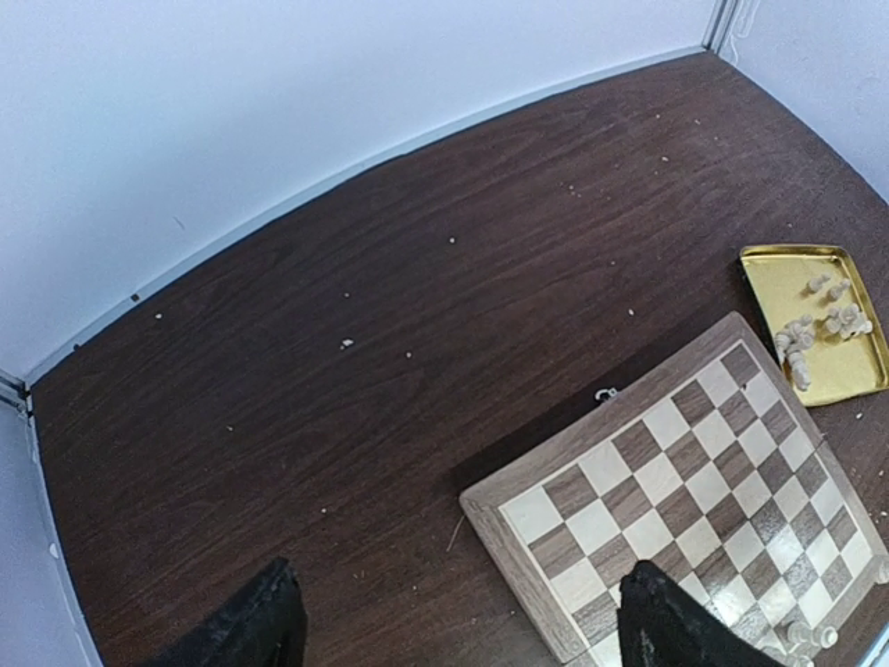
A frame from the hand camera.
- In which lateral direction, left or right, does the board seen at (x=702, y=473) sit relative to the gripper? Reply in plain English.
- To grasp the board seen at (x=702, y=473), the jaws have to slide right.
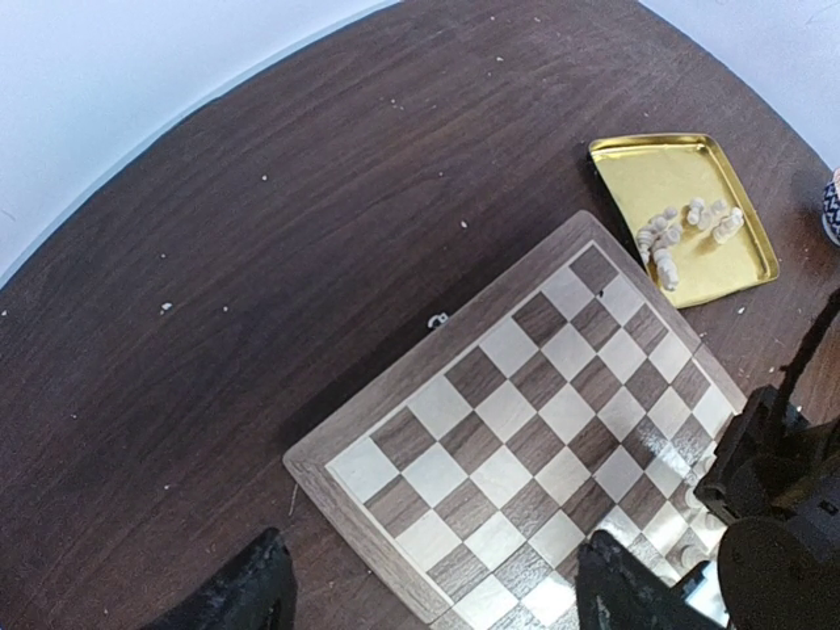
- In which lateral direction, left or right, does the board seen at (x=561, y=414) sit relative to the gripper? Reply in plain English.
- To grasp the board seen at (x=561, y=414), the jaws have to slide right.
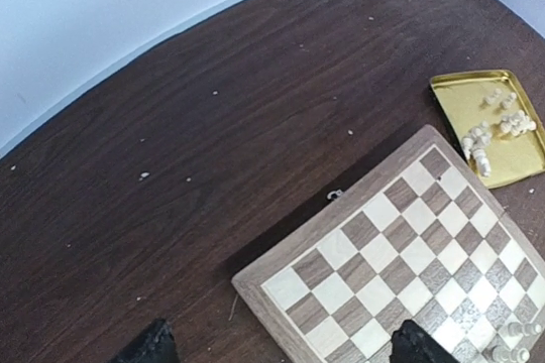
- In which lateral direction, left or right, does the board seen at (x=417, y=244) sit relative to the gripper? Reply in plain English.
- To grasp the board seen at (x=417, y=244), the jaws have to slide right.
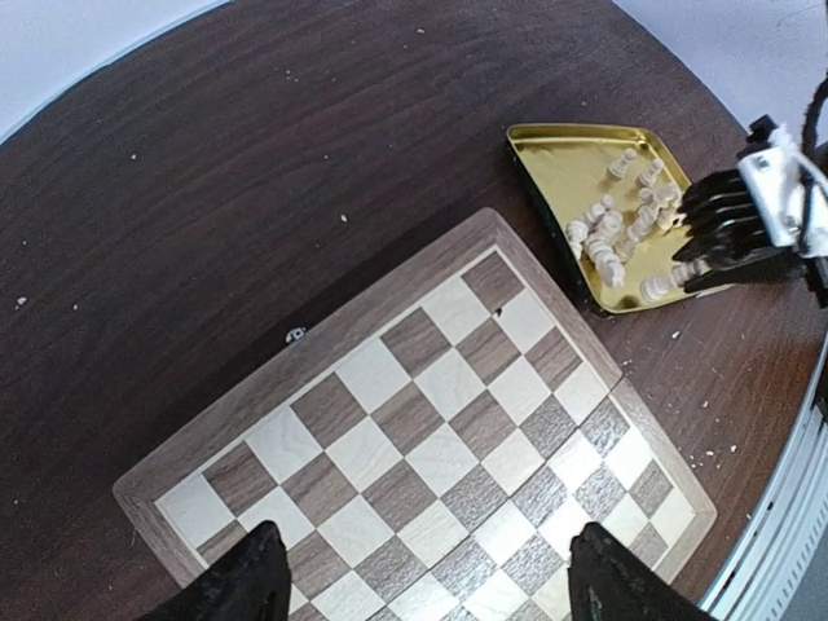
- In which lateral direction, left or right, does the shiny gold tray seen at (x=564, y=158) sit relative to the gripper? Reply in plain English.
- To grasp the shiny gold tray seen at (x=564, y=158), the jaws have to slide right.
